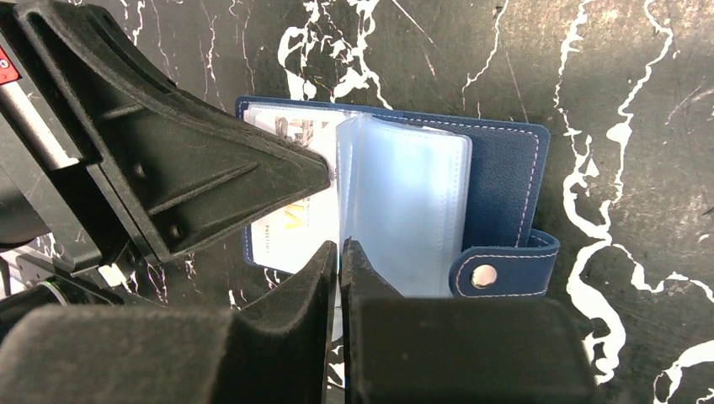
The z-distance from the camera to pixel (x=280, y=101) is 189 millimeters.
Between pixel (x=245, y=145) and pixel (x=120, y=79), the one lying at greater depth is pixel (x=245, y=145).
From where the picture was taken, pixel (x=659, y=115) is about 125 millimeters away.
Pixel (x=373, y=72) is at a depth of 167 millimeters.
The distance between the camera and pixel (x=66, y=50) comes out to 121 millimeters.
The camera sees pixel (x=602, y=29) at a depth of 125 millimeters.
